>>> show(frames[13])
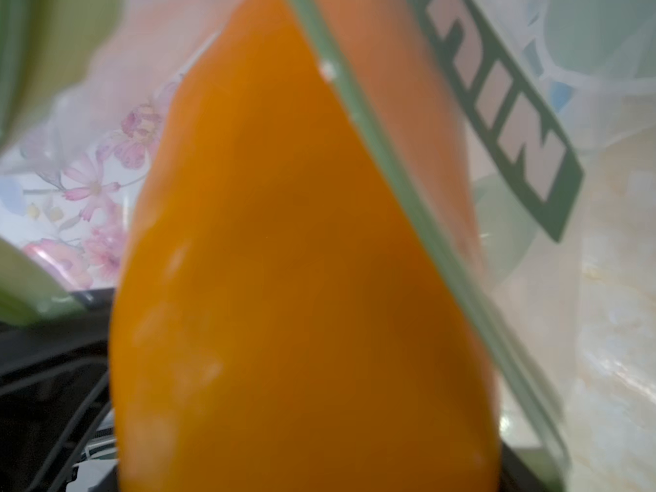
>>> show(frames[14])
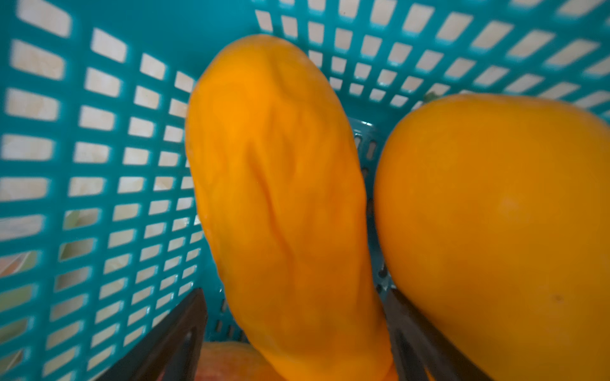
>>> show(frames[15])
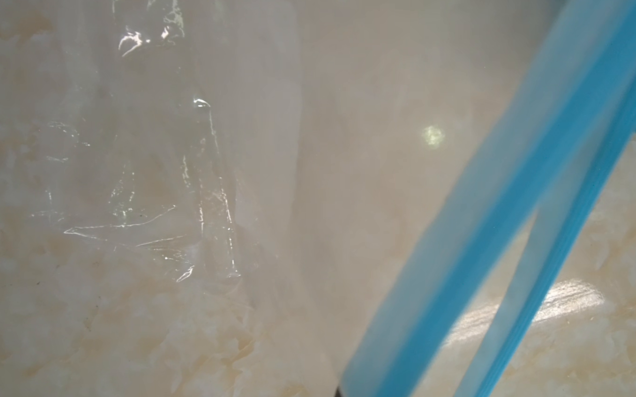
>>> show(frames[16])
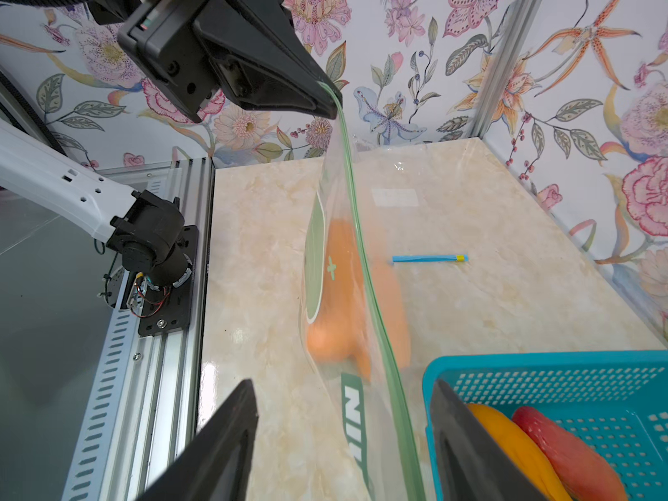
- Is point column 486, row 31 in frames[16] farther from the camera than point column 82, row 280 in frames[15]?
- Yes.
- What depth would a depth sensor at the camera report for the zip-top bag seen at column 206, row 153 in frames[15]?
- 25.3 centimeters.
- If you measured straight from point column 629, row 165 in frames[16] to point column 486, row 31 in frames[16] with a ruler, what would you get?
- 39.2 centimeters.
